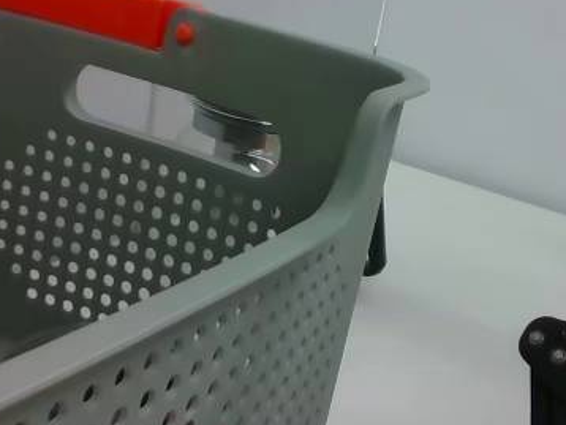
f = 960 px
[request] Looking at this photo, what's the depth of point x=203, y=82?
[reply] around 415 millimeters
[request] Give me the depth of point x=380, y=354.
[reply] around 554 millimeters
[request] Does the gap between the lens and point x=356, y=263 exceed 230 millimeters?
[reply] yep
[request] Quick sanity check: point x=73, y=278 more than 1000 millimeters out from the camera?
[reply] nope
[request] Estimate the true distance between point x=198, y=86 and point x=86, y=177.
[reply] around 75 millimeters
[request] Can you measure point x=203, y=82 to point x=380, y=354?
[reply] around 216 millimeters
